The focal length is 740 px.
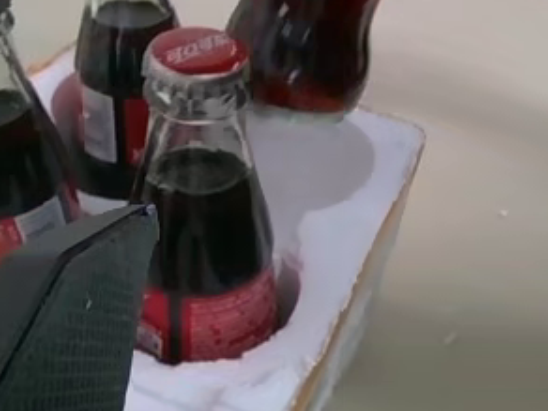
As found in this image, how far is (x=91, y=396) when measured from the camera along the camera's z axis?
8.1 centimetres

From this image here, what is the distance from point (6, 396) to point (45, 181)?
203mm

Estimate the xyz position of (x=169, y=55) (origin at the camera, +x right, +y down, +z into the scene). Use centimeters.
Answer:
(-2.8, -4.1, 20.3)

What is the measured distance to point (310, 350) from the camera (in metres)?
0.242

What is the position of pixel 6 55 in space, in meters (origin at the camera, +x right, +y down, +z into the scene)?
(-0.082, -0.047, 0.237)

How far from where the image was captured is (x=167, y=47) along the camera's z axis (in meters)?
0.206

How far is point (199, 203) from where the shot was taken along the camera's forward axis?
21.7 cm

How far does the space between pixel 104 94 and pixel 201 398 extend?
0.143 metres

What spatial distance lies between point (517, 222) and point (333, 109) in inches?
6.77

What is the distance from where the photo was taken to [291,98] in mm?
314

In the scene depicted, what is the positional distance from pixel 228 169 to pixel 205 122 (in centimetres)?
1.7

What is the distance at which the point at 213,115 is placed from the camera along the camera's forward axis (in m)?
0.205

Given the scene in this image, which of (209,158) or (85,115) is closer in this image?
(209,158)

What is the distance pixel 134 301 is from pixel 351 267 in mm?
178

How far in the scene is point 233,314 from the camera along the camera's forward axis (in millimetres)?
234

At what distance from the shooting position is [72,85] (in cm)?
33.3

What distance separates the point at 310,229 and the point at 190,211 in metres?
0.074

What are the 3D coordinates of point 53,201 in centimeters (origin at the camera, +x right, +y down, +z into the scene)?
(-7.5, -0.2, 26.2)

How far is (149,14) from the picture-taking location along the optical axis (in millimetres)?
299
